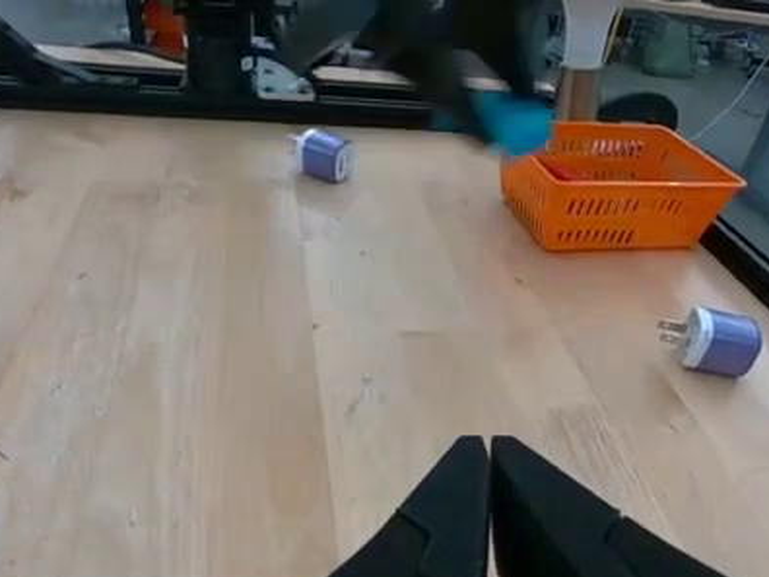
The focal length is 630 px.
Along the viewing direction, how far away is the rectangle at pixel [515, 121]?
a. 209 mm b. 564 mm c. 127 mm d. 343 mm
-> d.
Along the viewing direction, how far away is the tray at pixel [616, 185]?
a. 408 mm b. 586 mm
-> a.
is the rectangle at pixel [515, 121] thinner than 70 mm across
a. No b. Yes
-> b.
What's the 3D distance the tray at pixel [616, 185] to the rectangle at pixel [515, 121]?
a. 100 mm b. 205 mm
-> a.
